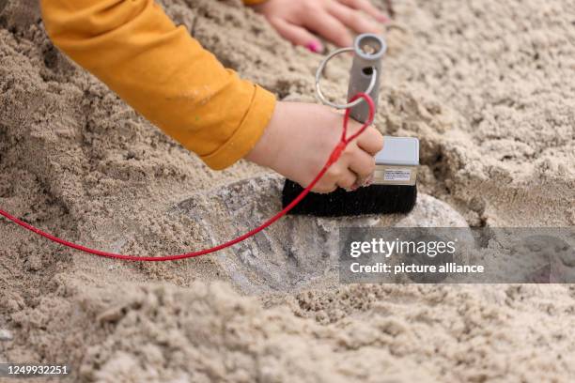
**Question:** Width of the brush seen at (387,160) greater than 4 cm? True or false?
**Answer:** True.

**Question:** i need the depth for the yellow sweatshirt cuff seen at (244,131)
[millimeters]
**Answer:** 659 mm.

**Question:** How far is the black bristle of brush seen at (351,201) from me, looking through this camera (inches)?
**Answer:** 28.6 in.

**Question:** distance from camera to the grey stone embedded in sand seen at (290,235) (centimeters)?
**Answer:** 73.4 cm.

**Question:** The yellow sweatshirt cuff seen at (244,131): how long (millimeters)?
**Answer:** 64 mm.

